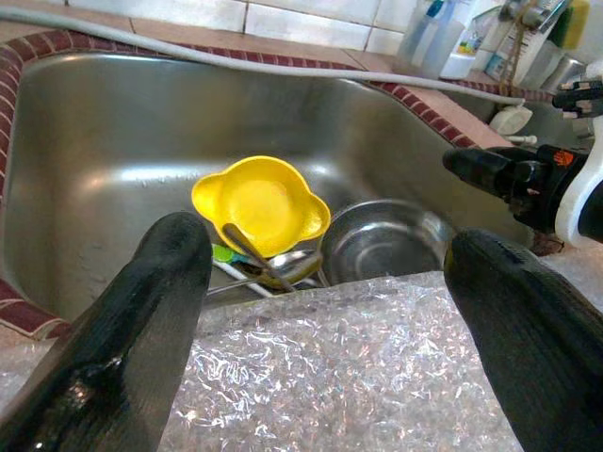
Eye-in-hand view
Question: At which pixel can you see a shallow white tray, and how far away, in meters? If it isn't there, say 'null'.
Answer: null

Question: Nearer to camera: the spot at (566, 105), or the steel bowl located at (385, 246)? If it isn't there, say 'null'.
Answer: The spot at (566, 105).

